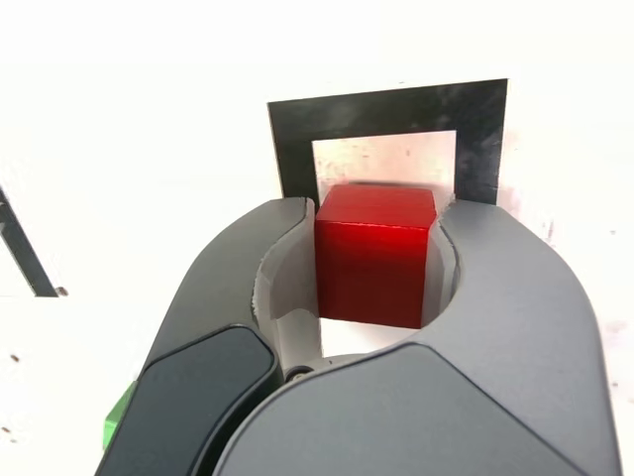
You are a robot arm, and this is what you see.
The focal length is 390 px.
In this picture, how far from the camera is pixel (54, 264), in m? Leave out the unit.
0.244

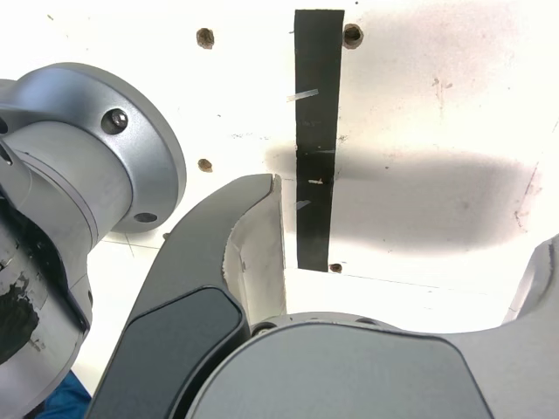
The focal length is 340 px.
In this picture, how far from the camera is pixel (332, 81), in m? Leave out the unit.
0.152

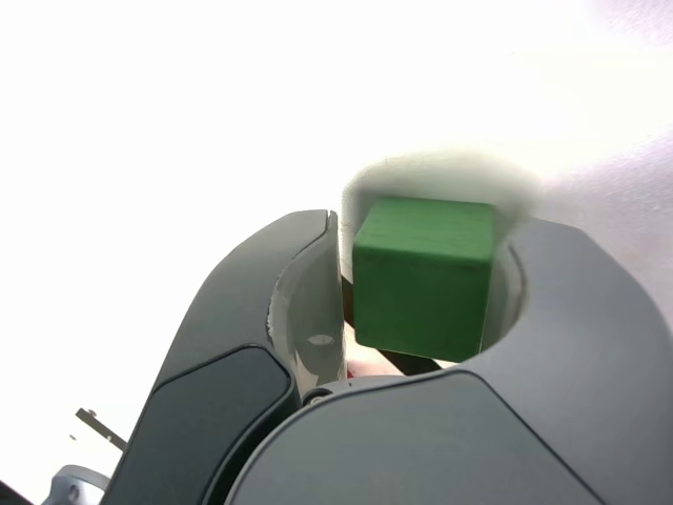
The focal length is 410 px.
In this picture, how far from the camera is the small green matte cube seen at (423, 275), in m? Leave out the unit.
0.112

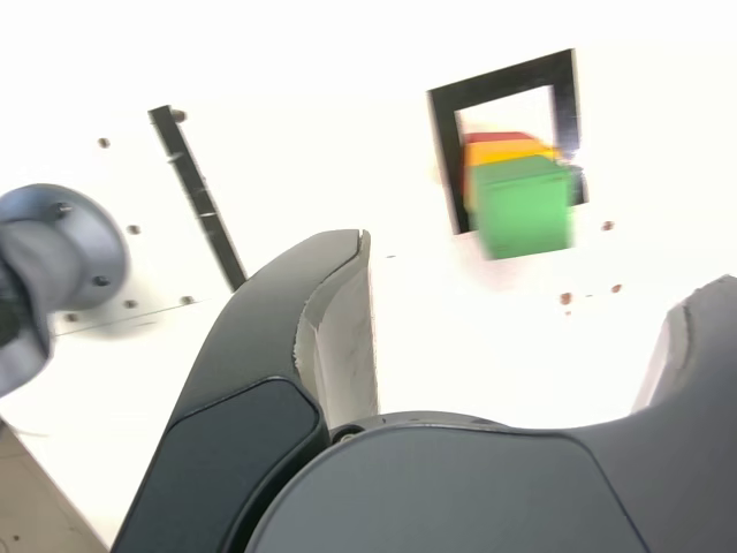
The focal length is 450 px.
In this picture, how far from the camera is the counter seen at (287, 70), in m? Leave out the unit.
0.300

